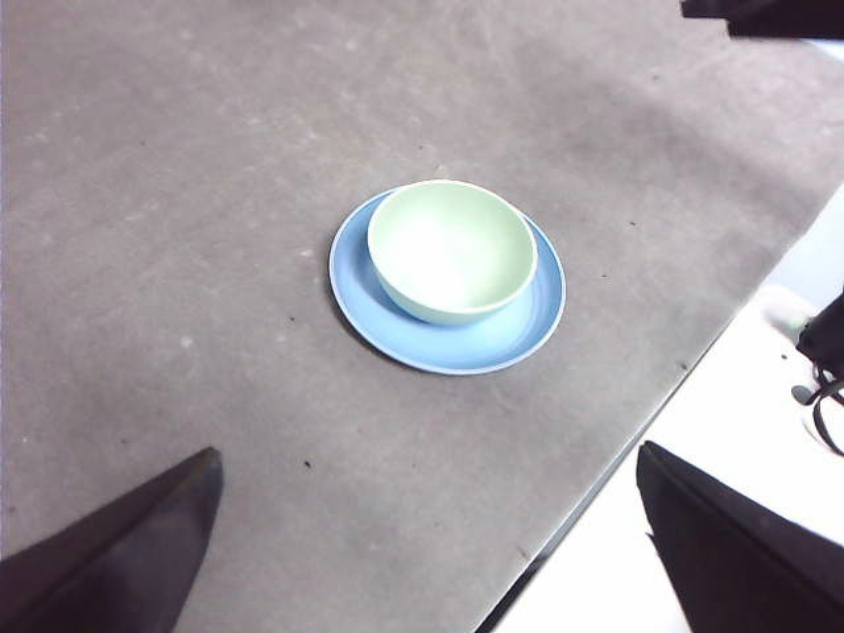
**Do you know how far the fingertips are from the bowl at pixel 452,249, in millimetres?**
425 mm

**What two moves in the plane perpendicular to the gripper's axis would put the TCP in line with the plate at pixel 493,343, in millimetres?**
right: 49 mm; down: 119 mm

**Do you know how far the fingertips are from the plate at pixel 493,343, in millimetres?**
365 mm

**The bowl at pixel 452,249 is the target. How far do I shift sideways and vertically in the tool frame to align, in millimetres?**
right: 18 mm; down: 61 mm

